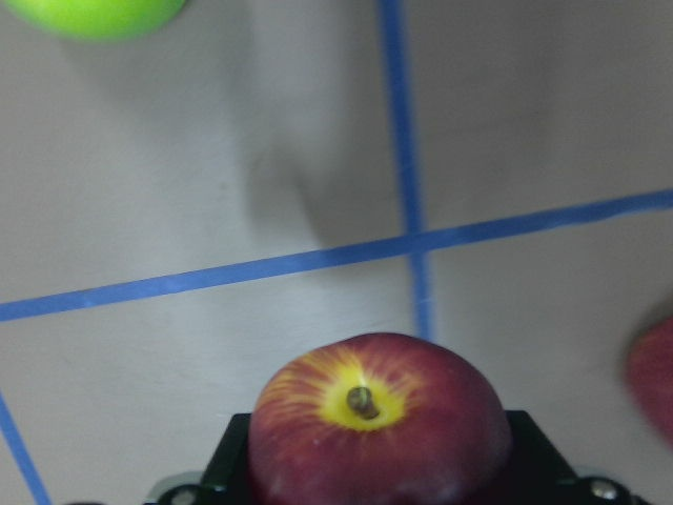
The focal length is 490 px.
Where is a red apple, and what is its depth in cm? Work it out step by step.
Location: (376, 418)
Endpoints: (251, 419), (506, 419)
Apparent size = 506 - 251 = 255 px
Physical size ~ 6.9 cm
Distance from the camera = focal length * physical size / apparent size = 490 * 6.9 / 255 = 13.3 cm
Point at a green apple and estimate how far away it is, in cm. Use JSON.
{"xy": [95, 20], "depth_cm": 15.7}
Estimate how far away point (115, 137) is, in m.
0.22
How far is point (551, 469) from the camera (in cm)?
11.6
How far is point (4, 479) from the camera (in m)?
0.29
